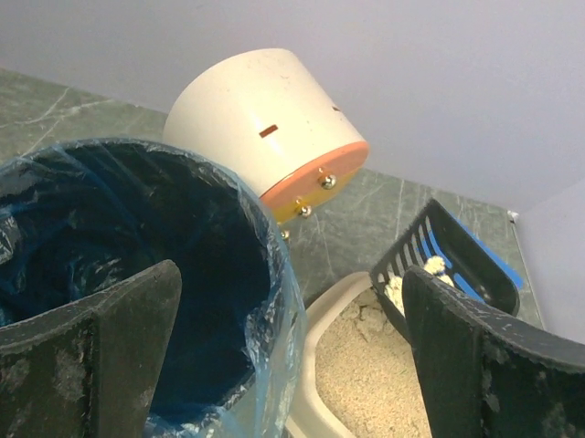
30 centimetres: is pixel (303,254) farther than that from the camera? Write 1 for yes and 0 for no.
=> 1
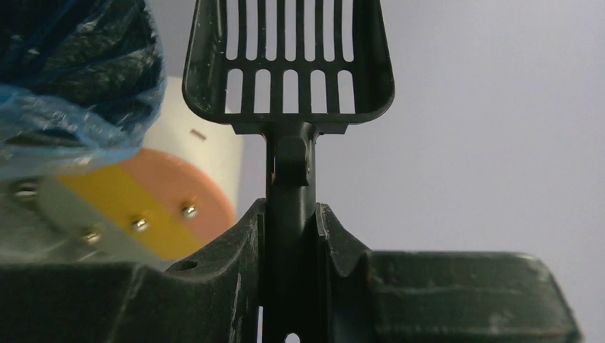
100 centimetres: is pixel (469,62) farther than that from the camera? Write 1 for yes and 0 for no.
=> 0
